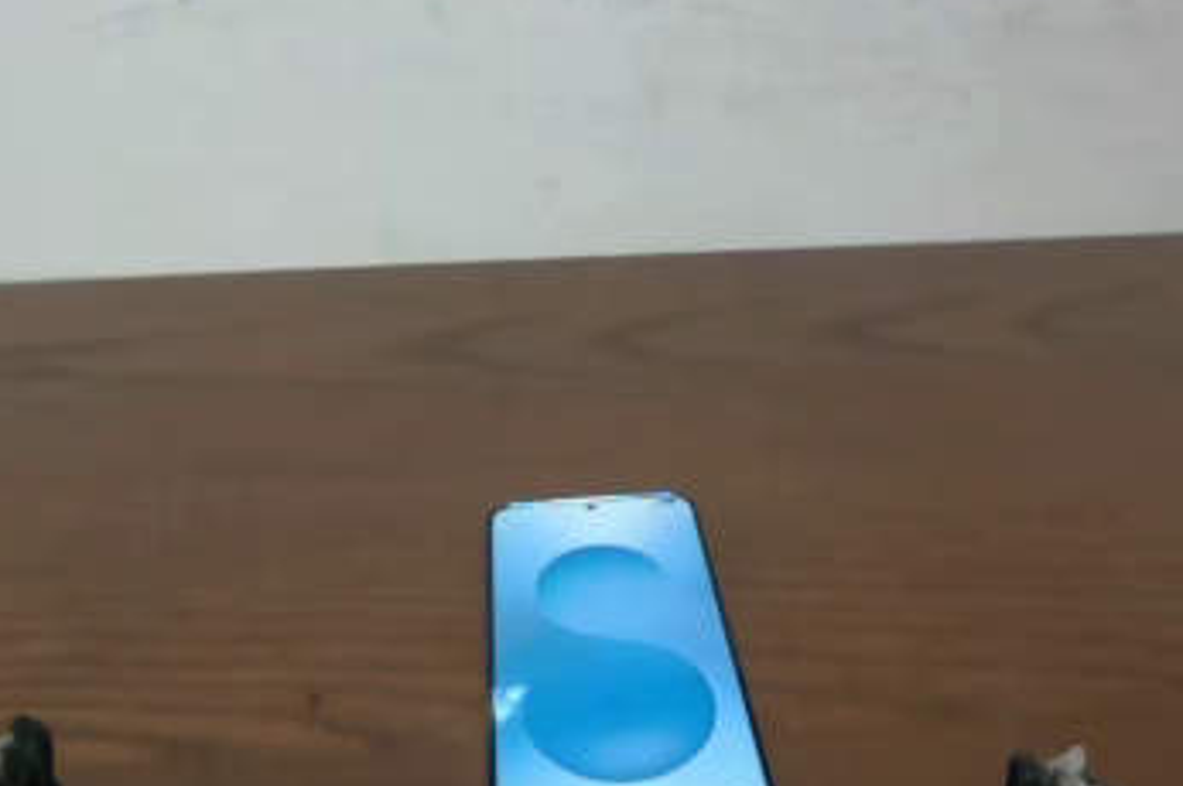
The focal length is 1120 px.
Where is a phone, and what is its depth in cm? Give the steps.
Position in the image: (627, 774)
Opposite edges: (493, 700), (742, 682)
Apparent size = √((742 - 493)² + (700 - 682)²) = 250 px
Physical size ≈ 7.2 cm
Distance = focal length × physical size / apparent size = 1120 × 7.2 / 250 = 32.3 cm
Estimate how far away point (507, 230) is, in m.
0.606
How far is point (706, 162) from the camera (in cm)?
59.2
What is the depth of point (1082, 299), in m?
0.553
